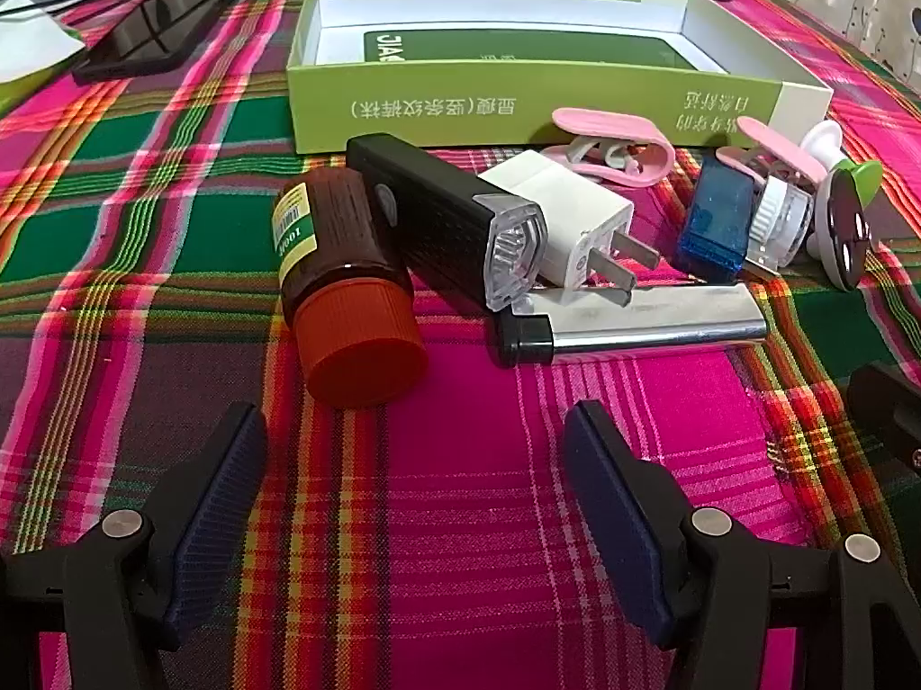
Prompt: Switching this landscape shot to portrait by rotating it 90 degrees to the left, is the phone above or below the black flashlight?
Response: Below

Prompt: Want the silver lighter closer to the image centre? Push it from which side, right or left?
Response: Right

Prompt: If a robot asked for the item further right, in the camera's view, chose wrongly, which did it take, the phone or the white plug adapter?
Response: The phone

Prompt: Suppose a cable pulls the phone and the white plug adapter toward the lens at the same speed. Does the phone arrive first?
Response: No

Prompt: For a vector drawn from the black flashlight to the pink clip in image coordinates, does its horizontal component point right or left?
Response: Right

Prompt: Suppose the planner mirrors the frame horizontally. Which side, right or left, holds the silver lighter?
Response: Left

